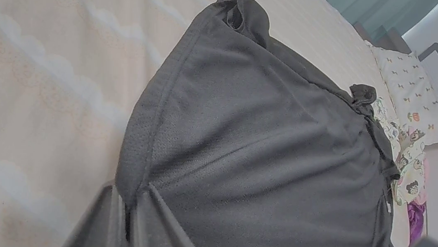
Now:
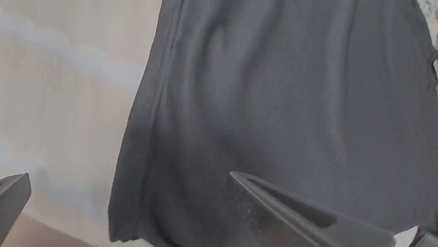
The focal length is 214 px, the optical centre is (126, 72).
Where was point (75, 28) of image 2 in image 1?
[5, 140]
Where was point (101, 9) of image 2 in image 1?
[40, 124]
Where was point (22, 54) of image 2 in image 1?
out of view
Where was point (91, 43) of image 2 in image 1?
[17, 164]
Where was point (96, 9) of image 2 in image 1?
[35, 123]
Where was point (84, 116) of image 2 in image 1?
out of view
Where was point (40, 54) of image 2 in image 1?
out of view
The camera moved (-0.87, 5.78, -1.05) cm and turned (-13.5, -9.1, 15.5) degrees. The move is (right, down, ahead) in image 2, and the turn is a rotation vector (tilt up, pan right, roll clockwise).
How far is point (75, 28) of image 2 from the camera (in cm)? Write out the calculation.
Match in image 1: (5, 140)
Lens distortion: too large to triangulate
Depth ≈ 14.4 cm
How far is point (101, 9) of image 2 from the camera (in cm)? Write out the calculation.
Match in image 1: (40, 124)
Lens distortion: too large to triangulate
Depth ≈ 15.1 cm
